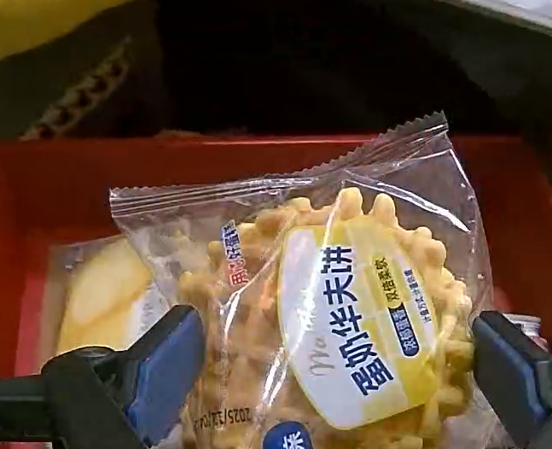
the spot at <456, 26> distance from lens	28.7 cm
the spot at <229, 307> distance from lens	15.2 cm
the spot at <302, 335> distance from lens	14.4 cm
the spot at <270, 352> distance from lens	14.5 cm
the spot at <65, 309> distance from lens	28.9 cm
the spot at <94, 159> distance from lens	31.4 cm
